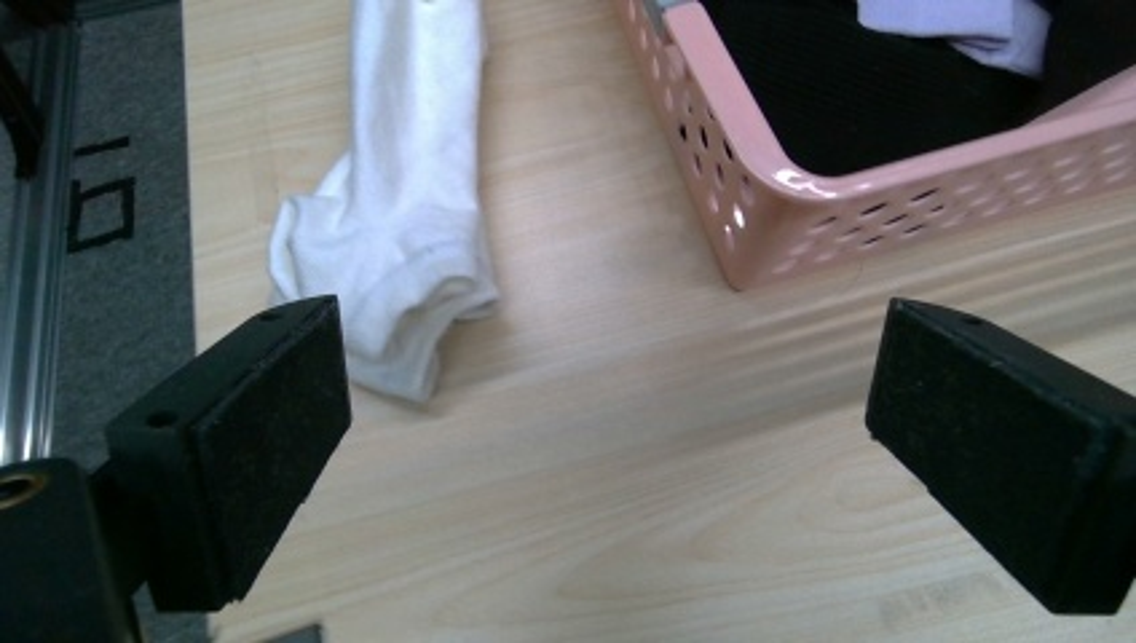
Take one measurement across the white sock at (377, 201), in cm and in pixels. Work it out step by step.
True size ≈ 6.7 cm
Opposite edges: (282, 206), (477, 196)
Size in the image = √((477 − 282)² + (206 − 196)²) = 195 px
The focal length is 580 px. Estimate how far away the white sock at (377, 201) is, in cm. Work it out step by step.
Distance = focal length × true size / size in the image = 580 × 6.7 / 195 = 19.9 cm
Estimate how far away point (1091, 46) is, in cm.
21.6
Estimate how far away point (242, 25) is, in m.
0.268
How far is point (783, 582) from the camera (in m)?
0.184
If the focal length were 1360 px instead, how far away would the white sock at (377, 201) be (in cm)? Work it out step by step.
Distance = focal length × true size / size in the image = 1360 × 6.7 / 195 = 46.7 cm
